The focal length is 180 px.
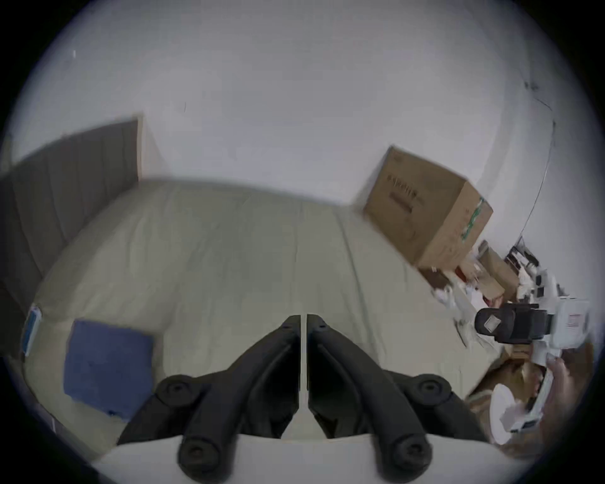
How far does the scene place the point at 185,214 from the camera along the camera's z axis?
70.8 cm

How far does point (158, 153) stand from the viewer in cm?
76.6

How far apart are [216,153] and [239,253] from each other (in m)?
0.67

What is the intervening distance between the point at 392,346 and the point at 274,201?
96.4 centimetres

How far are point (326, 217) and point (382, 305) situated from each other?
666mm

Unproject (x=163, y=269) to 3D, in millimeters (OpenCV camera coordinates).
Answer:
(-417, 80, 427)

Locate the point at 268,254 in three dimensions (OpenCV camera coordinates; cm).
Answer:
(-12.1, 4.2, 63.4)

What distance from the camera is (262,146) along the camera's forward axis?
90.0 cm

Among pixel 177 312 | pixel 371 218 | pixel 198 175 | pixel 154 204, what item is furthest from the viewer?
pixel 371 218

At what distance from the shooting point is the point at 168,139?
73.9 centimetres

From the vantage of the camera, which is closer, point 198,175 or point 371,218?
point 198,175

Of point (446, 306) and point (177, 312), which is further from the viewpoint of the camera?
point (446, 306)

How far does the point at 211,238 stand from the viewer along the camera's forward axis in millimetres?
619

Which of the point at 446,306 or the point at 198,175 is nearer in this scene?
the point at 446,306

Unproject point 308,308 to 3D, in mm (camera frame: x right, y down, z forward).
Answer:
(15, 182, 474)

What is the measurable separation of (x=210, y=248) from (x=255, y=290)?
234 mm

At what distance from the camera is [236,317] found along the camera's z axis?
15.41 inches

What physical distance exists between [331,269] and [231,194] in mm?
762

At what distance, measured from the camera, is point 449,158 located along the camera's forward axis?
100.3 cm

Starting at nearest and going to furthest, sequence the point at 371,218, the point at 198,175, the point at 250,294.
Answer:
the point at 250,294, the point at 198,175, the point at 371,218

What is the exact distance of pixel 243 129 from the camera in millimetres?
822

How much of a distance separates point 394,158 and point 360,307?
3.032ft

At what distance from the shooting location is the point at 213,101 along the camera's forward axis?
27.11 inches
